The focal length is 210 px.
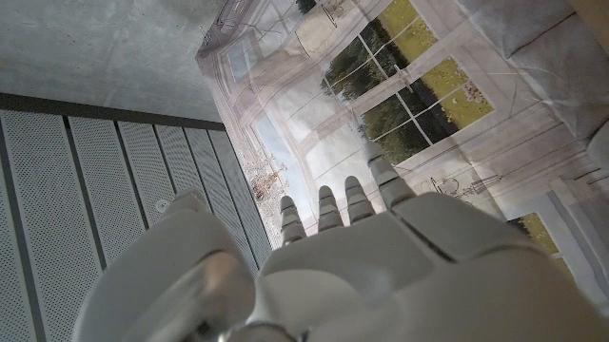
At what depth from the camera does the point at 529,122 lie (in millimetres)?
404

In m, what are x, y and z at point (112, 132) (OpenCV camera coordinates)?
(-1.066, -0.230, 1.204)

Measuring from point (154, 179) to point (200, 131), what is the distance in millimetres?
530

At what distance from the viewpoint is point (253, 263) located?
58.57 inches

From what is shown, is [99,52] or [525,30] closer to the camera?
[525,30]

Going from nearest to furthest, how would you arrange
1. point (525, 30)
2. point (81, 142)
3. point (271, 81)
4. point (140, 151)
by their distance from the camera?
point (525, 30) < point (271, 81) < point (81, 142) < point (140, 151)

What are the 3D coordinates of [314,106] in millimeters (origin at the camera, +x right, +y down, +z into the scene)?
(41, -182, 601)

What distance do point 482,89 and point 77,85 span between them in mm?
1611

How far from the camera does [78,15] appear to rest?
0.813 meters

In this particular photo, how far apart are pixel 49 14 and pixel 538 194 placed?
153.0 centimetres

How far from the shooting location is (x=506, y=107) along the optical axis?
420 mm

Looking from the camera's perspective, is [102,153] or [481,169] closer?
[481,169]

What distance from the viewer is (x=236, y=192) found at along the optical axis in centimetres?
165.0

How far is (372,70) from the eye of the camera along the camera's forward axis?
55.4 centimetres

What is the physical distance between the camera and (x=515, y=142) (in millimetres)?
410

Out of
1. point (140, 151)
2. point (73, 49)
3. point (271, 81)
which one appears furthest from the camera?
point (140, 151)

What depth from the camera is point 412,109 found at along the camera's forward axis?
50.0cm

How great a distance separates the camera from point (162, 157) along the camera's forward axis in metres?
1.349

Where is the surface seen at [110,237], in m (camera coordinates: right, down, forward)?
(-0.895, 0.264, 1.002)

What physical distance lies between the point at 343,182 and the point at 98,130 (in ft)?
4.530

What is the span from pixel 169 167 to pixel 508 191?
155.7 centimetres

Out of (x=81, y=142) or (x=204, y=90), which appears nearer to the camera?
(x=81, y=142)

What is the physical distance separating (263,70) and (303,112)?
24.0 cm
